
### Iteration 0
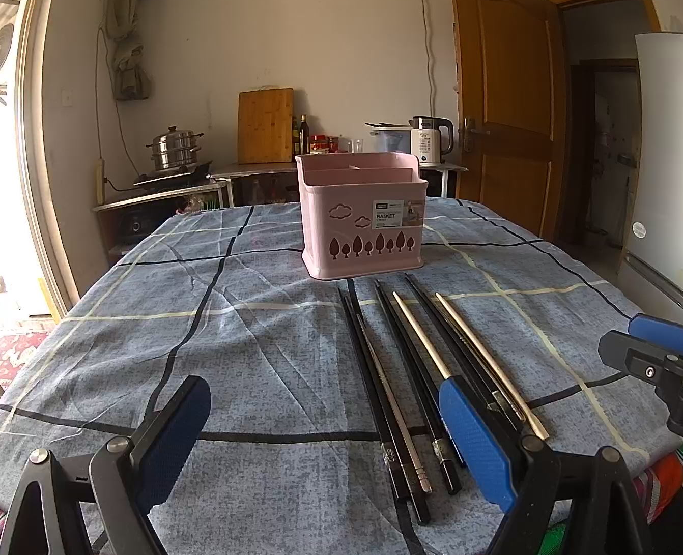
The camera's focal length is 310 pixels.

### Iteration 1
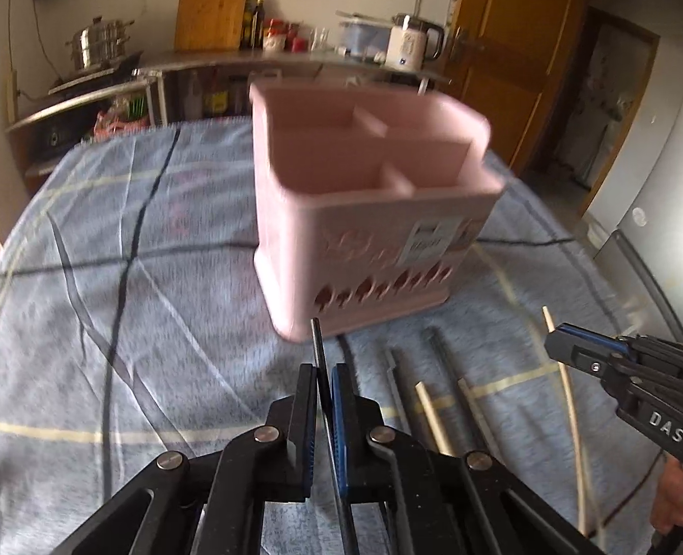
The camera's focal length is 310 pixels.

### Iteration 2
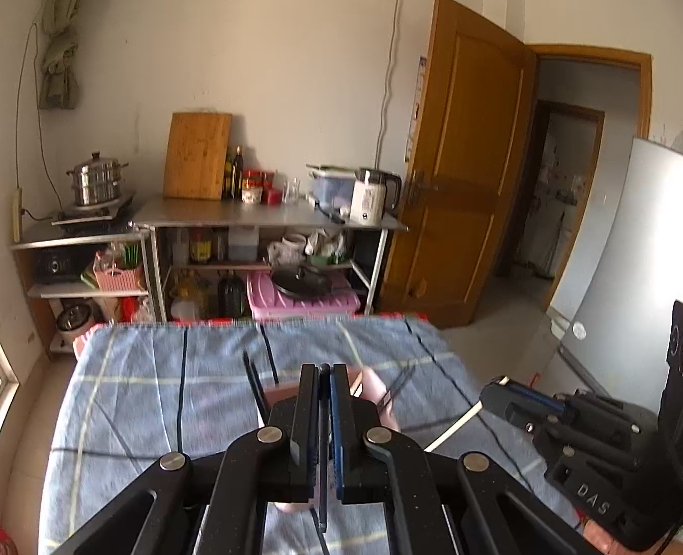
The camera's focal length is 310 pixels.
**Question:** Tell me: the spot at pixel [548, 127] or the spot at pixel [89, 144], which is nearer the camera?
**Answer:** The spot at pixel [89, 144]

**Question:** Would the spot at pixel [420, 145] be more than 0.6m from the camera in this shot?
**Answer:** Yes

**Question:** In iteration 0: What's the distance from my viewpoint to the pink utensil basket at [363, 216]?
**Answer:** Around 0.351m

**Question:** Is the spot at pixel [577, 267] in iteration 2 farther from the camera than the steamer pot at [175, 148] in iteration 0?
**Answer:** Yes

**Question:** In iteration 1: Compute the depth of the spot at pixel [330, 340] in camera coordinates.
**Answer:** Around 0.208m

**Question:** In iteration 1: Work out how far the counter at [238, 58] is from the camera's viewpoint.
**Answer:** Around 0.884m

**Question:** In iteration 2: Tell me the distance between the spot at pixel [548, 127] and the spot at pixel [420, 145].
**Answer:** Around 2.331m

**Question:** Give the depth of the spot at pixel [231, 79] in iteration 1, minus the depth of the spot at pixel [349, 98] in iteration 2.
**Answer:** -0.352m

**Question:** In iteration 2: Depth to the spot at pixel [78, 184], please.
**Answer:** Around 0.943m

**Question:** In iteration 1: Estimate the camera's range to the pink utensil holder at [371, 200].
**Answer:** Around 0.140m

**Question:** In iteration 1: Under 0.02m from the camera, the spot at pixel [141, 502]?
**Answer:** No

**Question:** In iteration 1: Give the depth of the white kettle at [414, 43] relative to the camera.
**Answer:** Around 0.912m

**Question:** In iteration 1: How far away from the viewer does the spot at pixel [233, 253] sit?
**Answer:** Around 0.247m

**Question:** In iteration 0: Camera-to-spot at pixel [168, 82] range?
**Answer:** Around 1.377m

